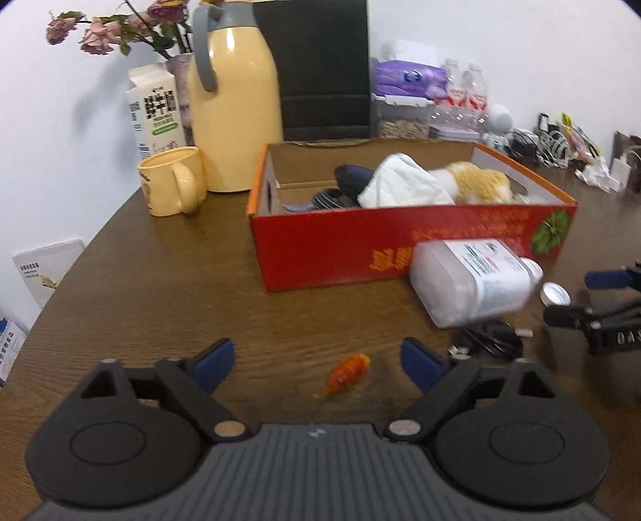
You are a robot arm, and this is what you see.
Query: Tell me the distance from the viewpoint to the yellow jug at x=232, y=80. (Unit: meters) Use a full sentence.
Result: The yellow jug at x=232, y=80 appears at a camera distance of 0.330 m.
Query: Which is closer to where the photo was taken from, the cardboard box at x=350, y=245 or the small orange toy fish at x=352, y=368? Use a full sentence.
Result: Weighing the cardboard box at x=350, y=245 against the small orange toy fish at x=352, y=368 for camera distance, the nearer is the small orange toy fish.
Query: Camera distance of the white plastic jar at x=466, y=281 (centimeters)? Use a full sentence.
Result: Relative to the camera, the white plastic jar at x=466, y=281 sits at a depth of 17.7 cm.
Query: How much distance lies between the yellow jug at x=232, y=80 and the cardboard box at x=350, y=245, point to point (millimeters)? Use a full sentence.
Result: The distance separating the yellow jug at x=232, y=80 and the cardboard box at x=350, y=245 is roughly 292 mm.
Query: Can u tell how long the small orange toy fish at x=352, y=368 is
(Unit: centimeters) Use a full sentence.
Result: Tip to tip, the small orange toy fish at x=352, y=368 measures about 3.2 cm.
